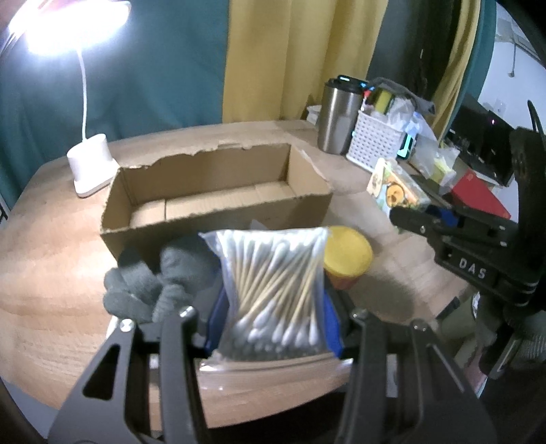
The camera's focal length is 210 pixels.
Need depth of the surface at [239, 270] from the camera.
100 mm
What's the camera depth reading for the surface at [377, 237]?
281 mm
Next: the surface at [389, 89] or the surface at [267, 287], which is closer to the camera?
The surface at [267, 287]
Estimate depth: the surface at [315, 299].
100 mm
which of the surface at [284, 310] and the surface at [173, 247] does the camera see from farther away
The surface at [173, 247]
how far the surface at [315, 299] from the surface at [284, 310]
17 mm
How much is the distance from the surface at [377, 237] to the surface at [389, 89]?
288 mm
